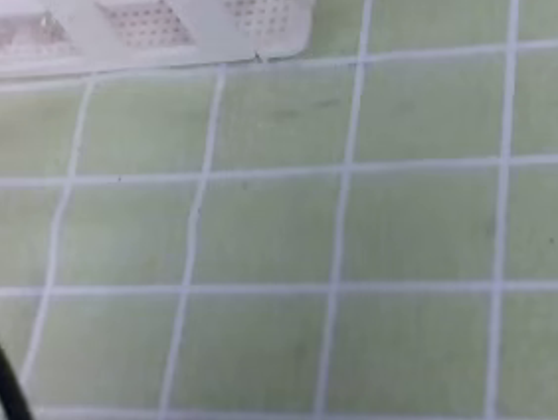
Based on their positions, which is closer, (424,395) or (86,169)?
(424,395)

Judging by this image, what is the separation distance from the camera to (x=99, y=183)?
388 mm

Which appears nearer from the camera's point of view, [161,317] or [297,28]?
[161,317]

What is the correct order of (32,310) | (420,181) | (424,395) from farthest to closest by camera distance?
(32,310)
(420,181)
(424,395)

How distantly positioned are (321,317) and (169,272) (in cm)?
5.3

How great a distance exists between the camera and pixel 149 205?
14.87 inches

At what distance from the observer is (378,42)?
1.237 feet

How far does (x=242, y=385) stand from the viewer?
339 mm

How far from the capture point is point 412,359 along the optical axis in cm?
32.5

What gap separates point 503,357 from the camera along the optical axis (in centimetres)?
31.7

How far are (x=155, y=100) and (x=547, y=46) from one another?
126 millimetres

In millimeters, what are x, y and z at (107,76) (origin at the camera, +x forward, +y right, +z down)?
(407, -57, -45)

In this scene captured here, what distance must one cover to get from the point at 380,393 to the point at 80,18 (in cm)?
15.4

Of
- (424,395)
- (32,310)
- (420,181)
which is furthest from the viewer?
(32,310)

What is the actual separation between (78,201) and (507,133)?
138 mm

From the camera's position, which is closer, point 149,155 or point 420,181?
point 420,181

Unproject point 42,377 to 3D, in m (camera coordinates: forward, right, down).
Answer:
(0.362, -0.071, 0.050)

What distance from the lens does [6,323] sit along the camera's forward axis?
375mm

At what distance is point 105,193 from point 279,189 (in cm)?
5.9

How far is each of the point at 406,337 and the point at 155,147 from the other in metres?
0.11

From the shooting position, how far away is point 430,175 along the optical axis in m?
0.35

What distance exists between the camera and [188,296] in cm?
35.8

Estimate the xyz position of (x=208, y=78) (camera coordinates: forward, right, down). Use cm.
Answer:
(39.3, -2.3, -4.3)
